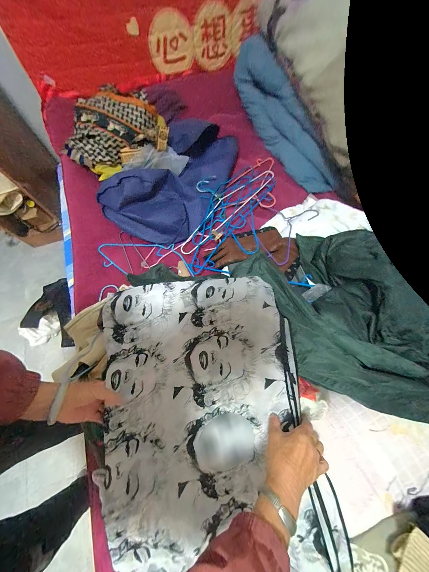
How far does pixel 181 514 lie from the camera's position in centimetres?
39.9

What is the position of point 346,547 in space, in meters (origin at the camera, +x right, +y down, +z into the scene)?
(0.230, 0.455, 0.357)

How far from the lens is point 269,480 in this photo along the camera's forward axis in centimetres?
31.7

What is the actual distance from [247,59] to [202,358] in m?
1.122

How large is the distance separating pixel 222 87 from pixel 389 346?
4.037ft

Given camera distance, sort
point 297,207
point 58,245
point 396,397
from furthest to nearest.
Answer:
point 58,245, point 297,207, point 396,397

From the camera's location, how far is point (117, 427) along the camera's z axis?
0.435 m

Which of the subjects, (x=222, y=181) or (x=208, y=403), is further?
(x=222, y=181)

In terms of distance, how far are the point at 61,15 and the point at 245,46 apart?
2.161ft

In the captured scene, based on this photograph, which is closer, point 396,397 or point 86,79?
point 396,397

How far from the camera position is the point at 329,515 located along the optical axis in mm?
377

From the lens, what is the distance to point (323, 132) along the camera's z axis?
641mm

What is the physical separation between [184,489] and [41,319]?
1.046 meters

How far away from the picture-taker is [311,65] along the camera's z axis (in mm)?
585

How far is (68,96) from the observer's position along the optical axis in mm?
877

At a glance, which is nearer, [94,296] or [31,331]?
[94,296]

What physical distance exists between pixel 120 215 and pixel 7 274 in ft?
3.466

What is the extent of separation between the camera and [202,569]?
8.80 inches

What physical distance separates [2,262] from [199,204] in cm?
125.3

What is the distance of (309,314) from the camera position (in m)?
0.464

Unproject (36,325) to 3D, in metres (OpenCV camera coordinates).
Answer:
(-0.901, 0.199, 1.039)

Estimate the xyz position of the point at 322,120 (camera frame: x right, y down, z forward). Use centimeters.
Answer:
(33.2, -50.5, 62.6)

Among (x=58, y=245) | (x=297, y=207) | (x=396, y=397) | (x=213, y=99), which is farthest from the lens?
(x=58, y=245)
